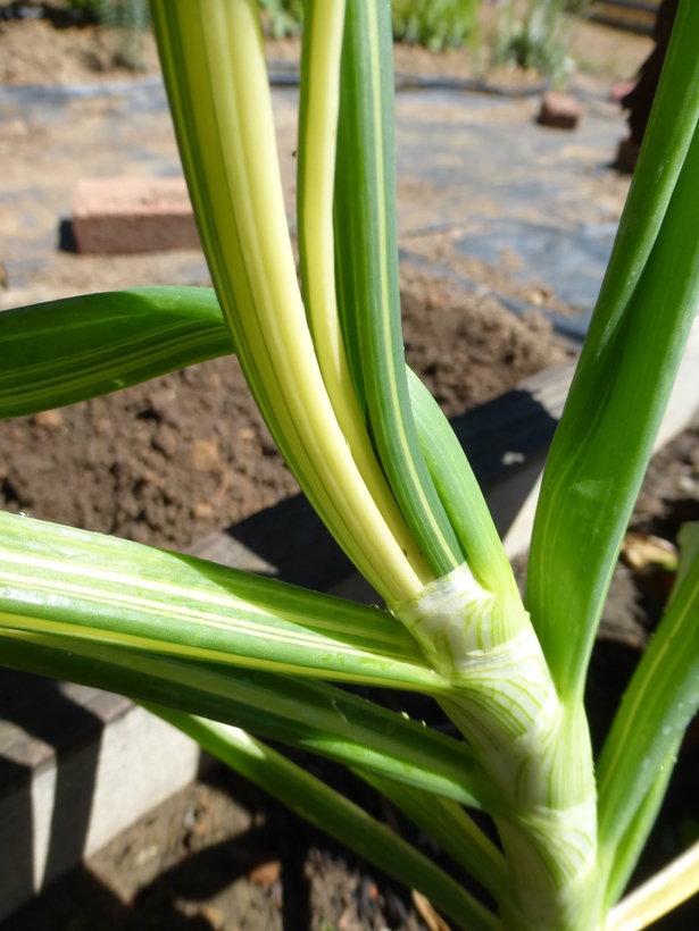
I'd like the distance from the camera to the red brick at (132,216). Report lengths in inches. The depth is 51.3 in.
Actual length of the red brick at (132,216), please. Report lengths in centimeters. It's 18.0 cm long.
